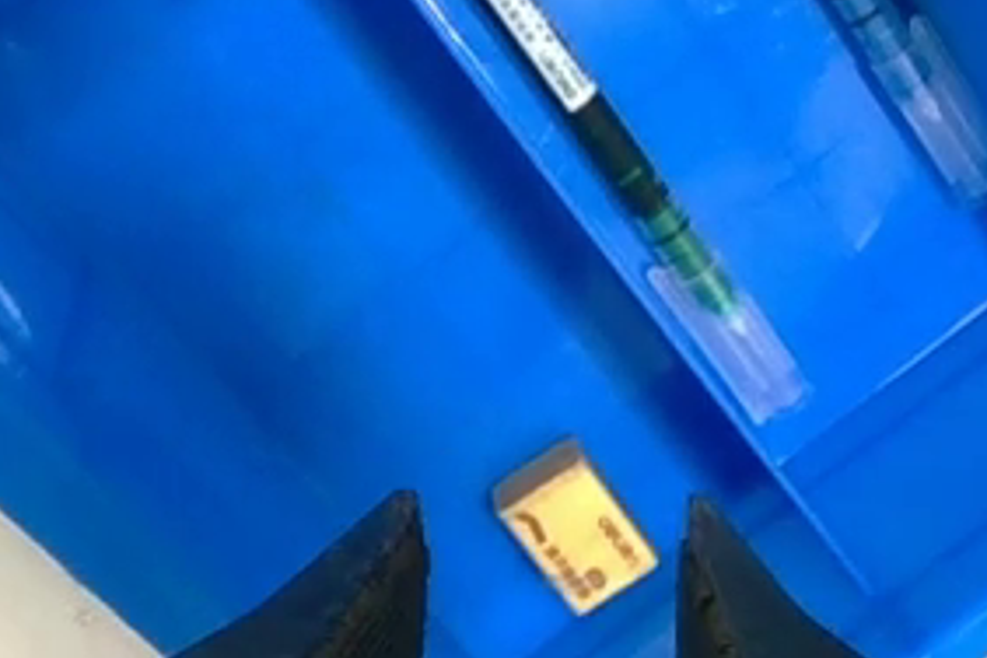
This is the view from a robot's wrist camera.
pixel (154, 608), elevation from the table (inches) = 3.3
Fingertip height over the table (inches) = 5.7
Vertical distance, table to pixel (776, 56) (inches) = 0.0
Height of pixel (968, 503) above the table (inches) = 2.3
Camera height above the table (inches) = 10.9
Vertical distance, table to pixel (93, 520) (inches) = 3.3
